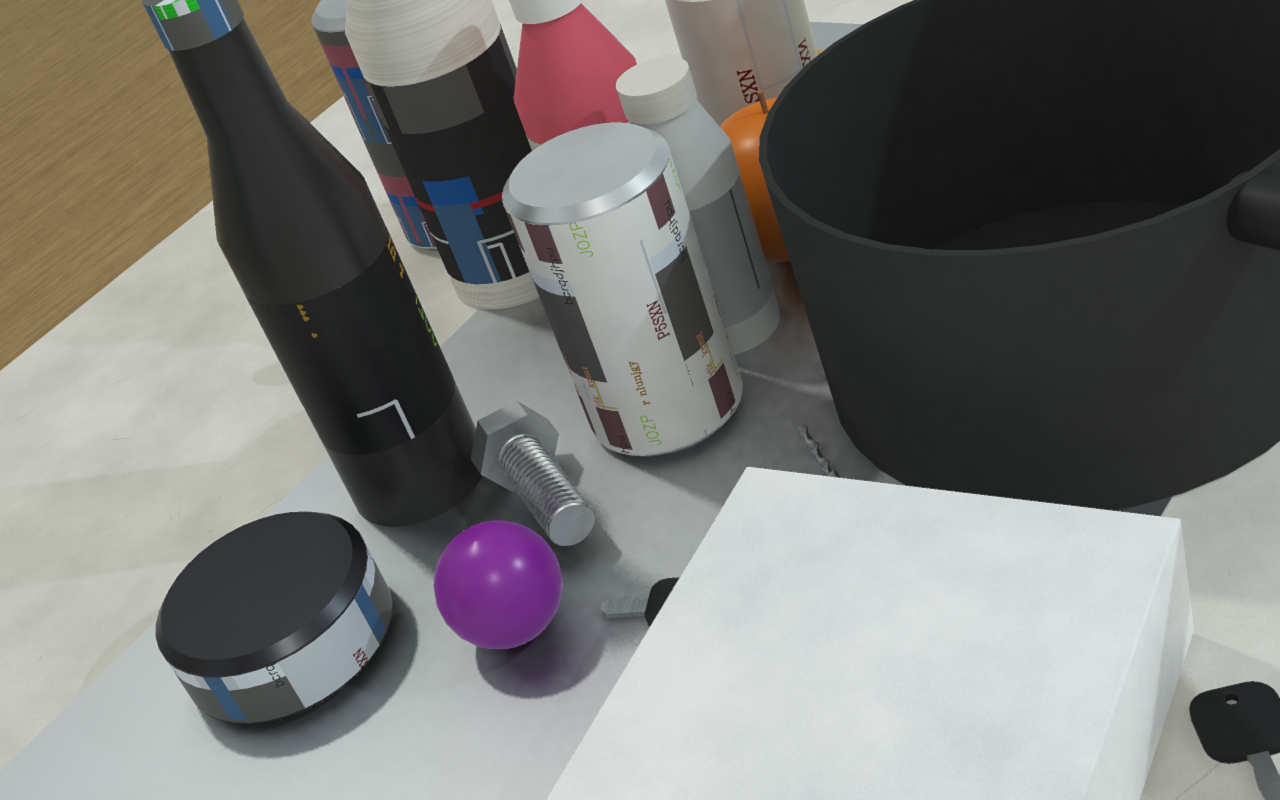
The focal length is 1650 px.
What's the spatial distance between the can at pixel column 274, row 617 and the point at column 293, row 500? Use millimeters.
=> approx 121 mm
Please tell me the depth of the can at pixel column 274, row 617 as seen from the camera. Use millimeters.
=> About 602 mm.
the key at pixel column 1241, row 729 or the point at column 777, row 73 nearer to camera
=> The key at pixel column 1241, row 729 is closer to the camera.
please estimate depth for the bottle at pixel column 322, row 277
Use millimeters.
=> It's 608 mm away.
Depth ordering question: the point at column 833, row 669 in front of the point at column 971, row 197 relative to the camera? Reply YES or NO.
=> YES
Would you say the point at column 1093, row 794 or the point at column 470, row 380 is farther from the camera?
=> It's the point at column 470, row 380.
